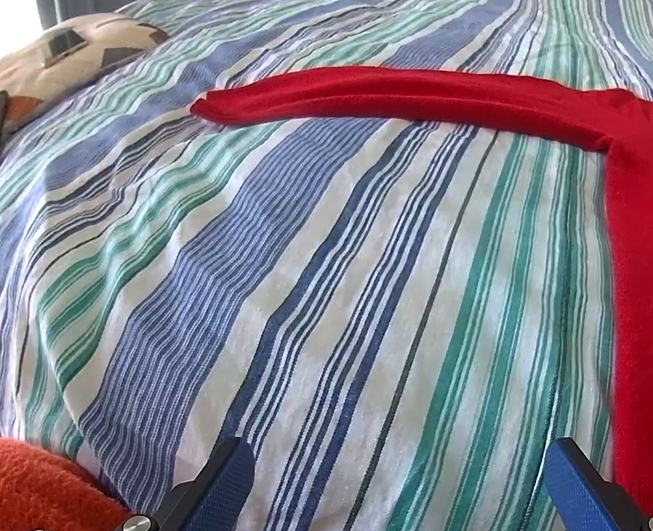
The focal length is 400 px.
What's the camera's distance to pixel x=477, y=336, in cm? 16.1 cm
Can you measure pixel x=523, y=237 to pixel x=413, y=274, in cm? 6.8 cm
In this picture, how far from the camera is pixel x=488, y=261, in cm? 18.7 cm
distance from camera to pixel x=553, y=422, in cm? 13.2 cm
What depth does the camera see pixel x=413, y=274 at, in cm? 18.5 cm
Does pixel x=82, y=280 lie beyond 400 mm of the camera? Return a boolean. false
